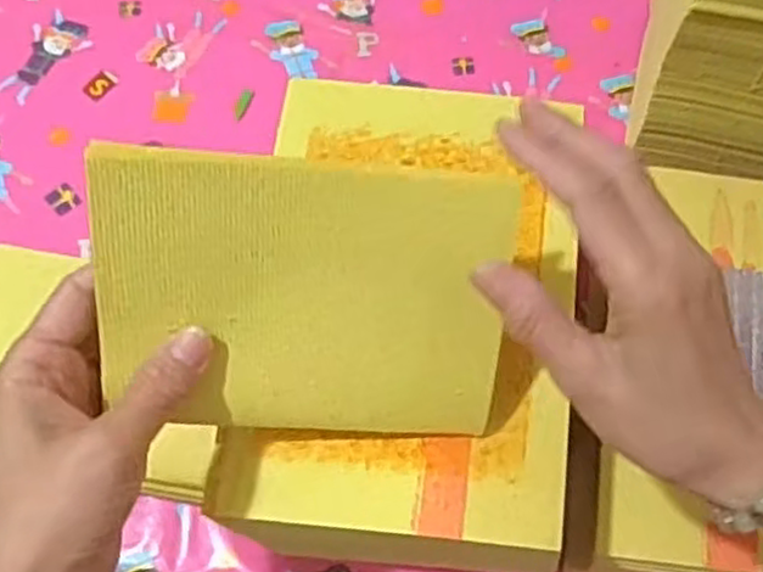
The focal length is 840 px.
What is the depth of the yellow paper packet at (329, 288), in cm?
32.9
